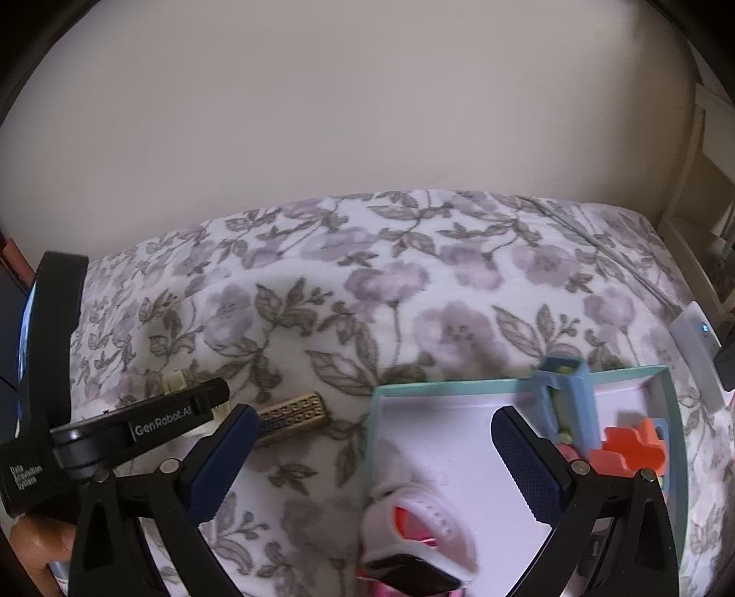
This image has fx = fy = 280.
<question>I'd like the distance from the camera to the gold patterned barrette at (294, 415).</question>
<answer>The distance from the camera to the gold patterned barrette at (294, 415) is 0.174 metres.</answer>
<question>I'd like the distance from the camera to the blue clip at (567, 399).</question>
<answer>The distance from the camera to the blue clip at (567, 399) is 0.115 metres.</answer>
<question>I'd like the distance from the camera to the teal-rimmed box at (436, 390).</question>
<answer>The distance from the camera to the teal-rimmed box at (436, 390) is 0.161 metres.</answer>
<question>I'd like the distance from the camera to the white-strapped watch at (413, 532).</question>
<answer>The distance from the camera to the white-strapped watch at (413, 532) is 0.122 metres.</answer>
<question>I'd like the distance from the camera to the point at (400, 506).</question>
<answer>The distance from the camera to the point at (400, 506) is 0.115 metres.</answer>
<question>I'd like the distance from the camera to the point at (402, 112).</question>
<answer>The distance from the camera to the point at (402, 112) is 0.259 metres.</answer>
